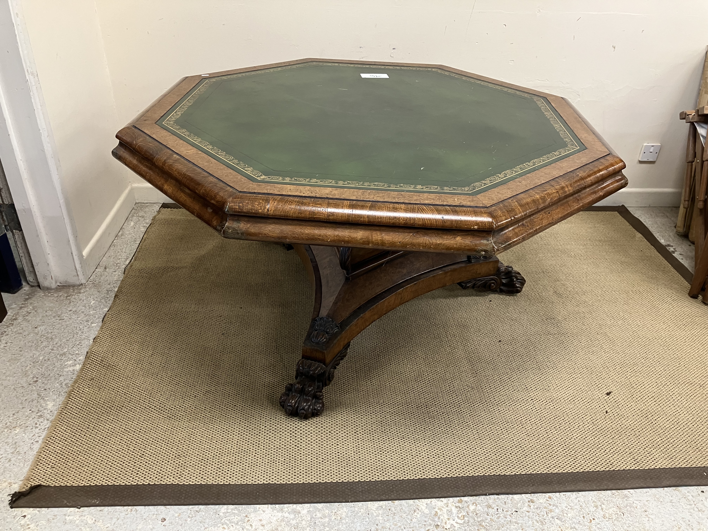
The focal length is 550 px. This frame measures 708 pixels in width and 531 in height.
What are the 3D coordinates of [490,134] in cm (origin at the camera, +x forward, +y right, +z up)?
(160, 40, 38)

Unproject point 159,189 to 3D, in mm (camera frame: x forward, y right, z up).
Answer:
(1393, -495, 195)

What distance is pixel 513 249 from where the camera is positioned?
2.59 meters

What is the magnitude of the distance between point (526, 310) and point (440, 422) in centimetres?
73

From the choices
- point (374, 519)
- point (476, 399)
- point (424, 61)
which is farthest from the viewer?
point (424, 61)

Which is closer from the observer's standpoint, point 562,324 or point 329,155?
point 329,155

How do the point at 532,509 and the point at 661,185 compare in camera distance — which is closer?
the point at 532,509

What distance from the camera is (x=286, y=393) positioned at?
1.68 m

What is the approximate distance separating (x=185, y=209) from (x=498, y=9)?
6.07 feet

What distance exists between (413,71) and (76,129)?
1382 millimetres

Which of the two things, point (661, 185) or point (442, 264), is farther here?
point (661, 185)

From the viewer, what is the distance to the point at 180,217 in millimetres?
2721

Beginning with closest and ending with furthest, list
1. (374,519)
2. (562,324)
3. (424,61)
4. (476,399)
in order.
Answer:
(374,519), (476,399), (562,324), (424,61)

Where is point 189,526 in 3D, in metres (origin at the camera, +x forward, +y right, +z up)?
(1.36, -0.41, -0.65)

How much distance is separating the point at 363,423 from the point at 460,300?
79cm

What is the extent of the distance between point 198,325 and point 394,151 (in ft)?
3.39

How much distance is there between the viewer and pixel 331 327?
1.65 meters

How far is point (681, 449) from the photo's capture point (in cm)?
163

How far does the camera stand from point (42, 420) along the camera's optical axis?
5.31ft

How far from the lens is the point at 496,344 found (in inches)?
79.4

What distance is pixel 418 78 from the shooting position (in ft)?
6.84

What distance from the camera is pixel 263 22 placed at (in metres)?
2.46

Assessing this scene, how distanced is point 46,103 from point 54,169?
0.77ft
